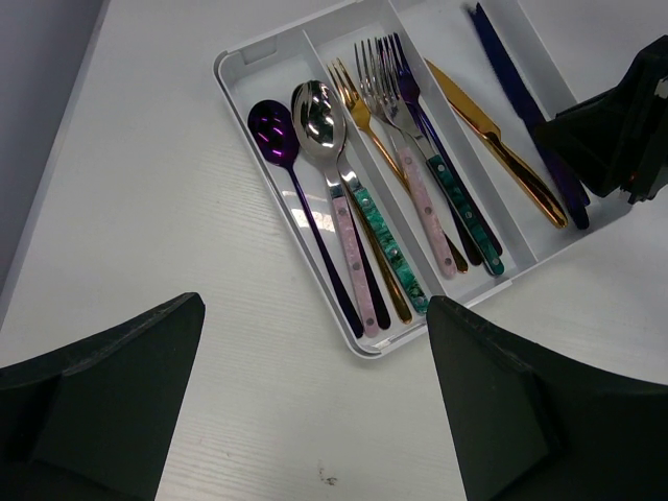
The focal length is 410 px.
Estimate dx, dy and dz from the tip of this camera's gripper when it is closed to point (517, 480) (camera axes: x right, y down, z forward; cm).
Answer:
(4.3, 2.8, -6.9)

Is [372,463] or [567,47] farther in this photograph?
[567,47]

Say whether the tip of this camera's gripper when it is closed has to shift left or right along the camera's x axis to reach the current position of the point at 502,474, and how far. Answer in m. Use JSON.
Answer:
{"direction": "right", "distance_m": 0.043}

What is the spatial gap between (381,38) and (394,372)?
29.3 centimetres

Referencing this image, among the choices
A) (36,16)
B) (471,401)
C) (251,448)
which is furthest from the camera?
(36,16)

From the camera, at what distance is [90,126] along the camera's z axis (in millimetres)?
350

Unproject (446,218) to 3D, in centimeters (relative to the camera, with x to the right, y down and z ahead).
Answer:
(10.0, -3.3, 35.2)

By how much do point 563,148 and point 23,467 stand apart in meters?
0.35

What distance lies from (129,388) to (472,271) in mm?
301

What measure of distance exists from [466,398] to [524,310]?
0.27 m

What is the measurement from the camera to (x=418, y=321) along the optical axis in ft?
1.10

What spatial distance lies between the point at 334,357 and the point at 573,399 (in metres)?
0.28

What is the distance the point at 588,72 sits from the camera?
1.258 ft

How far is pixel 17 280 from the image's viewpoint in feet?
1.08

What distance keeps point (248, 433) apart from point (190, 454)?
0.156 feet

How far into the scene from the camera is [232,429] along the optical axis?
1.054ft

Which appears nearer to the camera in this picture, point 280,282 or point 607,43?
point 280,282

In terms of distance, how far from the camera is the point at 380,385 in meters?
0.33

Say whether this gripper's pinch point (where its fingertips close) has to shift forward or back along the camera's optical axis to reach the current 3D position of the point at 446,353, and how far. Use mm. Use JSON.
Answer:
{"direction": "back", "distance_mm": 22}

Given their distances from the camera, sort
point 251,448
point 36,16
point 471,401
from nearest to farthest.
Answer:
point 471,401 → point 251,448 → point 36,16

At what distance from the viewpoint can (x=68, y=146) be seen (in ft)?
1.14

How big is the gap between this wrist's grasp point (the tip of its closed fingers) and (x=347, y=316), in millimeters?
186

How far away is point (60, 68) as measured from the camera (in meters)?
0.35

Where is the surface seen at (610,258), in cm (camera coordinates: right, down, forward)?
(25.0, 0.1, 36.0)

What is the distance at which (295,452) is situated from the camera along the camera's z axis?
322mm

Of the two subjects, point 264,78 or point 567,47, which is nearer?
point 264,78

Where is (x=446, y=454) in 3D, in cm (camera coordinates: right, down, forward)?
(9.4, 16.0, 32.9)
